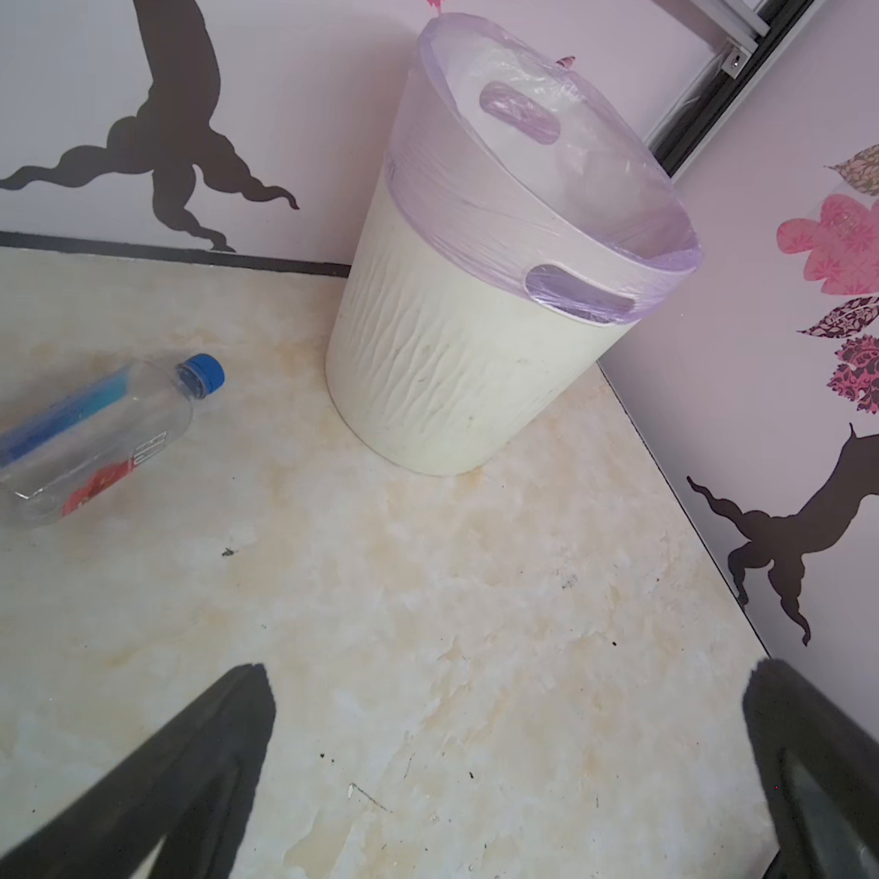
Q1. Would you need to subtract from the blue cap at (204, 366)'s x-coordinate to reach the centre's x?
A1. no

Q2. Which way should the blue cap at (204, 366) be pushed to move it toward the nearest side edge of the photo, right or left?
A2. left

